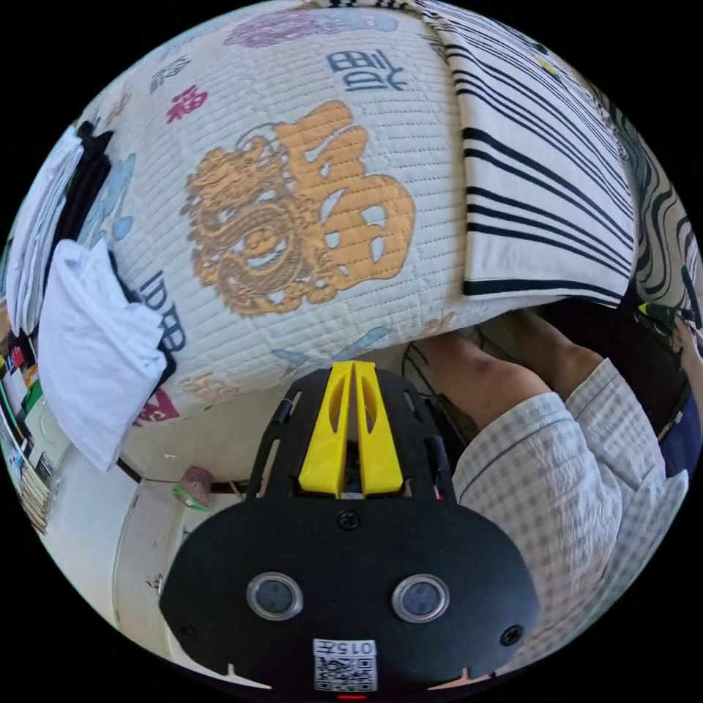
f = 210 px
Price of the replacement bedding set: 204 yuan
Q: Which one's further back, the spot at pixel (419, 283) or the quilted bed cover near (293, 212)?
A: the spot at pixel (419, 283)
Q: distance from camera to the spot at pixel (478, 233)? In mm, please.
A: 156 millimetres
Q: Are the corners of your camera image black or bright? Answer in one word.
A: Black
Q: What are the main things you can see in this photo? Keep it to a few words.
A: Bed, quilted cover, folded clothes, striped fabric, person's legs, gripper
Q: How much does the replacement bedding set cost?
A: 204 yuan
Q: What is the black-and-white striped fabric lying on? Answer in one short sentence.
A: The striped fabric is lying on the quilted bed cover.
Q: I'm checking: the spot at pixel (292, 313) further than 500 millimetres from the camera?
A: no
